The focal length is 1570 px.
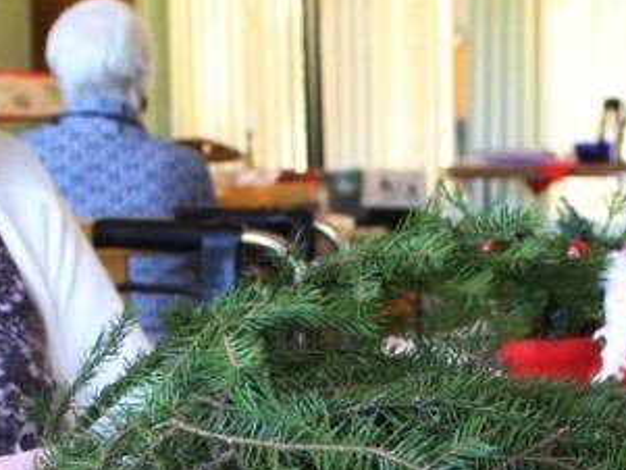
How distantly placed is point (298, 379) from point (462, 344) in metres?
0.22

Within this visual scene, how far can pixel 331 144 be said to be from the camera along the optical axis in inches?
309

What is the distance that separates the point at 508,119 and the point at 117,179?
4.27 meters

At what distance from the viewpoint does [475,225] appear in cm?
106

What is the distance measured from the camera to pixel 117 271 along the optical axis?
2564 mm

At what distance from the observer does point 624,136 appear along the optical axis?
6976 mm

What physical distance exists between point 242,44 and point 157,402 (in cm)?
725

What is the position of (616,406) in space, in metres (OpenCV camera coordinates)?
(0.18, 0.10, 0.94)

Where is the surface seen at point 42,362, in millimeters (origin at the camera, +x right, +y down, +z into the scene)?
(-267, 127, 1567)

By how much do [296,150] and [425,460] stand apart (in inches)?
284

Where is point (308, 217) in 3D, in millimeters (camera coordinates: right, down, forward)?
(-5, -22, 1990)

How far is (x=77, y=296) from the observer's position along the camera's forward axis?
162cm

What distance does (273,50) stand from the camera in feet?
26.1

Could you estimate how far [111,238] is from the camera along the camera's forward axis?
6.79 feet

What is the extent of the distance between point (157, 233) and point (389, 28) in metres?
5.77

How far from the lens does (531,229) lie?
1.16 m

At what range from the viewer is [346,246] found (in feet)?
3.34
